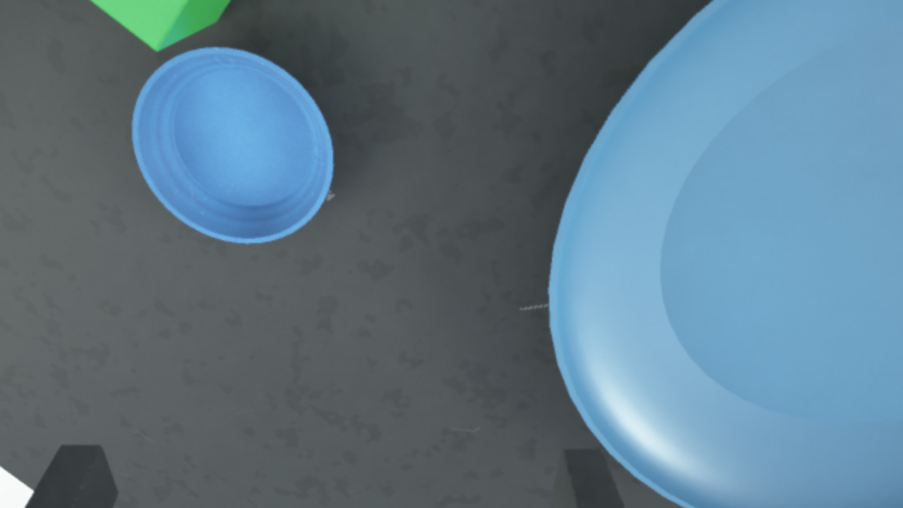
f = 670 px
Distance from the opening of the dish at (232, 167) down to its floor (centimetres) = 0.9
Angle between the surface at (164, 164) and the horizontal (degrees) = 55
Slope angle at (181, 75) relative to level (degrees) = 55
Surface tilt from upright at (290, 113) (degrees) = 90
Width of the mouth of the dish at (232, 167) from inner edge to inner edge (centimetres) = 5.2
